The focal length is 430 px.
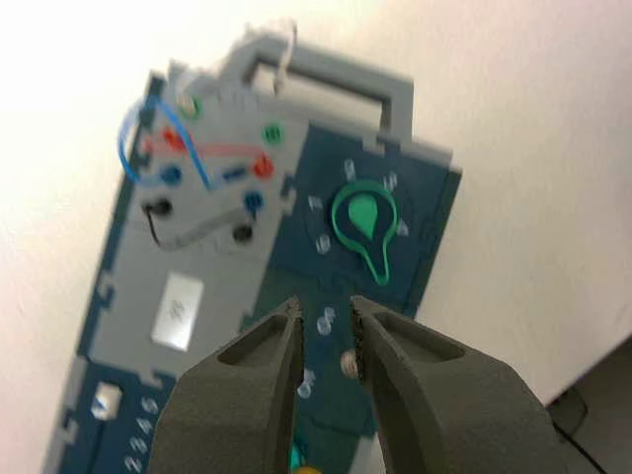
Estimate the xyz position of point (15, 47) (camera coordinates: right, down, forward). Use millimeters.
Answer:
(-255, -161, 349)

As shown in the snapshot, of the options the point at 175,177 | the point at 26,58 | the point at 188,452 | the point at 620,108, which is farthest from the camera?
the point at 620,108

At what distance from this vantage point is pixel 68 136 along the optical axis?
0.358m

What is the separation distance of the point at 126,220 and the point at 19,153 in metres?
0.160

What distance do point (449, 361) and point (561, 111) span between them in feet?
1.249

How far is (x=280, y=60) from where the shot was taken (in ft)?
0.922

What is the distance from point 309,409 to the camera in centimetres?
30.2

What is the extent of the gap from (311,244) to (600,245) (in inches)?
11.27

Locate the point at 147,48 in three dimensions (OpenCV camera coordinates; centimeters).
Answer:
(-14.3, -16.0, 35.7)

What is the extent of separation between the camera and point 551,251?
15.67 inches

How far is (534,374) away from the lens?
1.333 ft

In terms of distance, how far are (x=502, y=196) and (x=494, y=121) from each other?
0.066m

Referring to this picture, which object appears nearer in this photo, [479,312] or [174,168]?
[174,168]

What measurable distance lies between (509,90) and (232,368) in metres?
0.384

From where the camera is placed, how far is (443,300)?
1.293 feet

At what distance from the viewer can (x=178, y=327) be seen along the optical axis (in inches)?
11.46

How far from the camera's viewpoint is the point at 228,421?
7.0cm

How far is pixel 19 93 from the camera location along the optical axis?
353 millimetres

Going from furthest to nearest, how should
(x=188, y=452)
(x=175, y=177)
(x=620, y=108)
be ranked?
(x=620, y=108) > (x=175, y=177) > (x=188, y=452)

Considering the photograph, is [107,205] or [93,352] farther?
[107,205]

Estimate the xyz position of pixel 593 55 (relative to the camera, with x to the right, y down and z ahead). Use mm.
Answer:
(246, -161, 386)

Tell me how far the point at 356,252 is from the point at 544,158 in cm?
21.7

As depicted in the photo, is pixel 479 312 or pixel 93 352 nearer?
pixel 93 352
